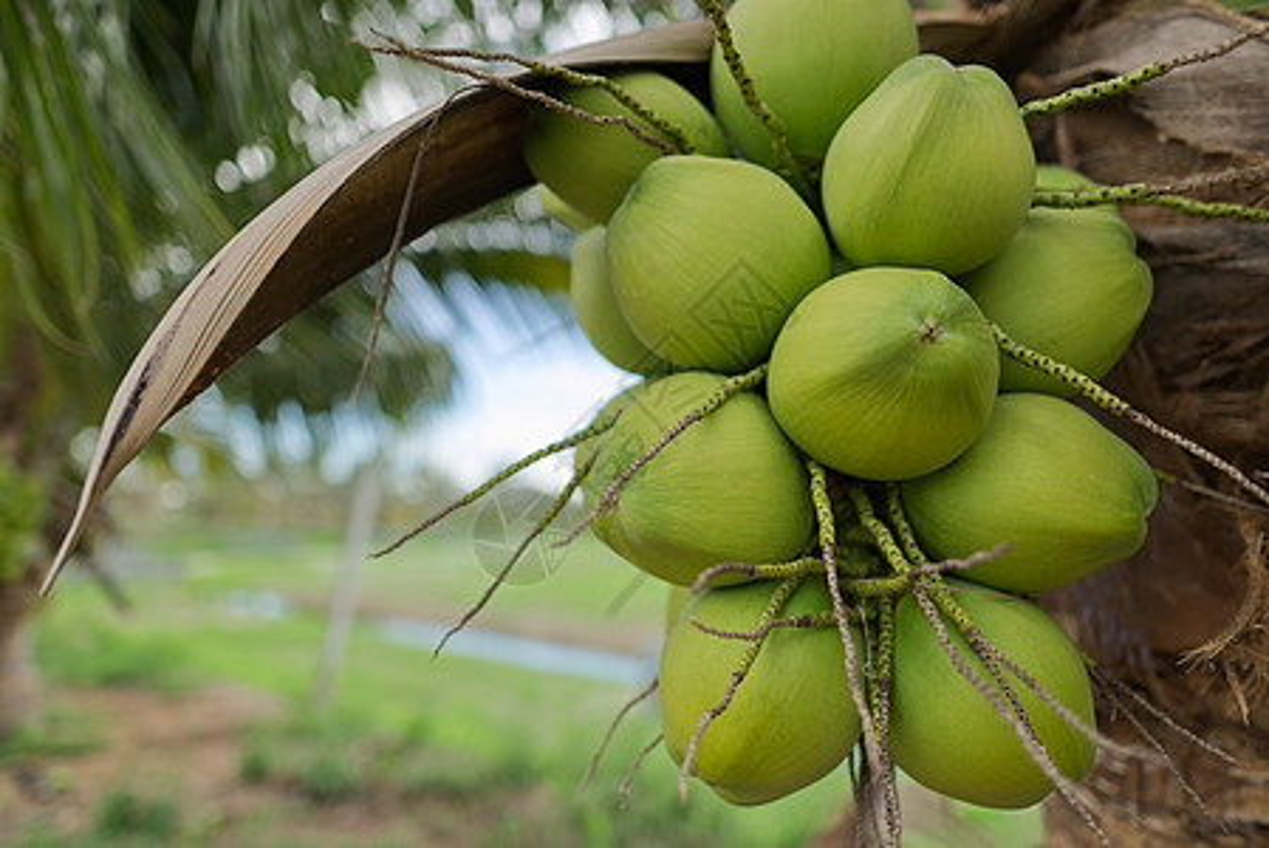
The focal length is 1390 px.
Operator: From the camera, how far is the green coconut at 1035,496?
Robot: ~1.005 m
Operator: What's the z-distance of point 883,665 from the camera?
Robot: ~1.001 m
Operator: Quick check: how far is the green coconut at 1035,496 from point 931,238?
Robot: ~0.204 m
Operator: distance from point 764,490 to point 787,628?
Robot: ~0.102 m
